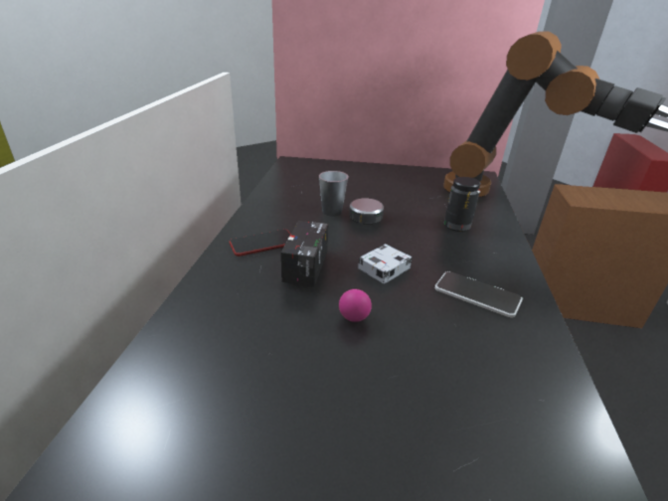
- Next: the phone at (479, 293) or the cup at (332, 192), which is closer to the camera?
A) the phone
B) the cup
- A)
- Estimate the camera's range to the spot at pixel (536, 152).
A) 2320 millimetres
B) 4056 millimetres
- A)
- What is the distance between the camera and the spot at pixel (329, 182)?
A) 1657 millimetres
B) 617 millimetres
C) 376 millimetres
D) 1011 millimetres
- D)
